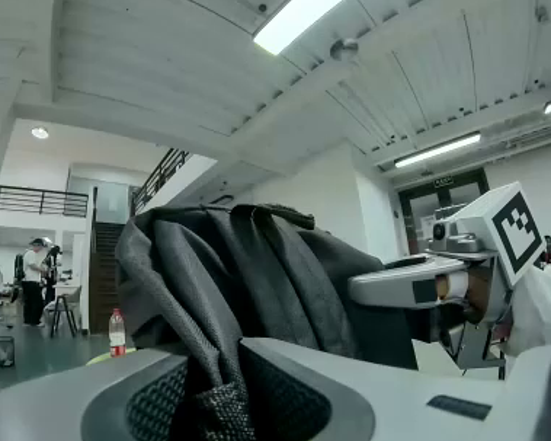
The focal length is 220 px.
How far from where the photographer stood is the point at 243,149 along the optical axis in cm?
266.6

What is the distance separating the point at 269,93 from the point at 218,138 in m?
0.789

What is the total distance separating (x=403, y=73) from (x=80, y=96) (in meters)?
3.000

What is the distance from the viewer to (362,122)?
2.622 m

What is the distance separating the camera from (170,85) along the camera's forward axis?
5.322 feet

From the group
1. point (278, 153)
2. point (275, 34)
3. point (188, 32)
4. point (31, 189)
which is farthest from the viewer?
point (31, 189)

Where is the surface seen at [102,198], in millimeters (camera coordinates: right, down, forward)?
(-6185, -872, 6377)

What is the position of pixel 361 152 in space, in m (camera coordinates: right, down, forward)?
(1.337, -1.042, 3.328)

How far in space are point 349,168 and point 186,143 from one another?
2035mm

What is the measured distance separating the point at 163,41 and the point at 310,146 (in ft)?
7.341

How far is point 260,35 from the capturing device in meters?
1.018

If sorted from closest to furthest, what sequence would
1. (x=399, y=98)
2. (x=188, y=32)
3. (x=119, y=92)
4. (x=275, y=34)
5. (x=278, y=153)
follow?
(x=275, y=34) → (x=188, y=32) → (x=119, y=92) → (x=399, y=98) → (x=278, y=153)

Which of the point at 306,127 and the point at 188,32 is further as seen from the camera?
the point at 306,127

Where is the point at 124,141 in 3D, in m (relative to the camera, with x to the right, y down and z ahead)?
(-5.040, -2.803, 6.151)

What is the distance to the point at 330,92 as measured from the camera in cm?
206.8

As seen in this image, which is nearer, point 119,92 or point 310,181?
point 119,92

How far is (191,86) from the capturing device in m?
1.701

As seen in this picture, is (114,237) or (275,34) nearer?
(275,34)

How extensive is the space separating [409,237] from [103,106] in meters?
5.544

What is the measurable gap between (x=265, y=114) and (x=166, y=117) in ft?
3.356

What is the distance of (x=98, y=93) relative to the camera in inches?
56.08

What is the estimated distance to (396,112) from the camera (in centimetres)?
246.0

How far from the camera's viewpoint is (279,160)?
126.12 inches
